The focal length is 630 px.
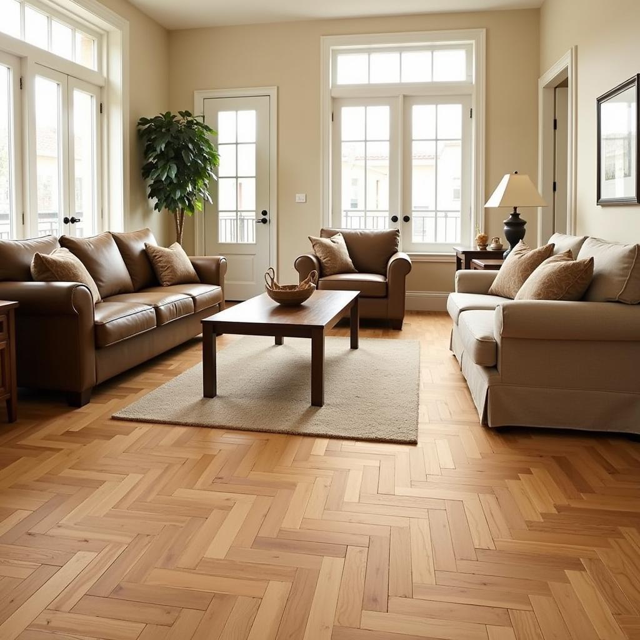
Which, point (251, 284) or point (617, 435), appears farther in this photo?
point (251, 284)

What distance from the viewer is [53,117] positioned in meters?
5.23

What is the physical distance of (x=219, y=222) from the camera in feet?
23.7

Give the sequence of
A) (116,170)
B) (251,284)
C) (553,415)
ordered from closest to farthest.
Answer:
1. (553,415)
2. (116,170)
3. (251,284)

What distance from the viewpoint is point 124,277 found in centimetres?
460

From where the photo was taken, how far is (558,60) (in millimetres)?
5582

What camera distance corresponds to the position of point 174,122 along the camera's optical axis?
6305 mm

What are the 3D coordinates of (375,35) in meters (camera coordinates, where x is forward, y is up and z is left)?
(6.52, 2.92, -0.58)

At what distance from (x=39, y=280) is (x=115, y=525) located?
78.6 inches

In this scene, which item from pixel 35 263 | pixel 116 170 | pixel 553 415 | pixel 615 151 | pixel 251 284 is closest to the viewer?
pixel 553 415

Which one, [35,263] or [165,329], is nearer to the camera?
[35,263]

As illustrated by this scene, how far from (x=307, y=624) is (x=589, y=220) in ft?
13.6

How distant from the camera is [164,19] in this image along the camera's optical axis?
6.61 meters

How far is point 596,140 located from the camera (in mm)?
4598

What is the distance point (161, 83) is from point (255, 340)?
3543 millimetres

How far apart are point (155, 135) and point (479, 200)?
3342 millimetres

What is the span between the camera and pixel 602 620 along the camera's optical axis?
5.07 ft

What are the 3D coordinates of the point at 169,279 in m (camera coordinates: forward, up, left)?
(5.00, 0.32, 1.18)

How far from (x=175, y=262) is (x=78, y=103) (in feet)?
6.02

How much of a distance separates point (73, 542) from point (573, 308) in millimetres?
2237

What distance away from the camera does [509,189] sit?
5195 millimetres

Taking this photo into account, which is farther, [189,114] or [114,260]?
[189,114]

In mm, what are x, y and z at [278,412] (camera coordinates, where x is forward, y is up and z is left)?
(3234, -470, 212)
